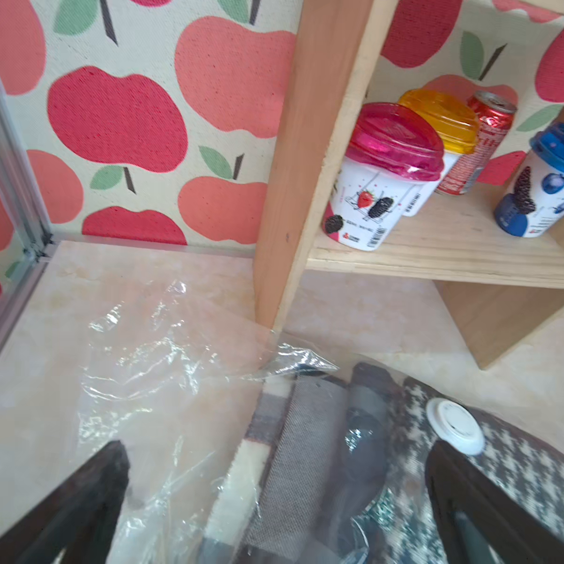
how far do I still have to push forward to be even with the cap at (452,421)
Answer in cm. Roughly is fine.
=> Something like 14 centimeters.
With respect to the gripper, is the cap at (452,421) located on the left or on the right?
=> Confirmed: right.
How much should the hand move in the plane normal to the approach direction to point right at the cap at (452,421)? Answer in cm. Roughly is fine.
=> The gripper should go 16 centimeters to the right and 15 centimeters down.
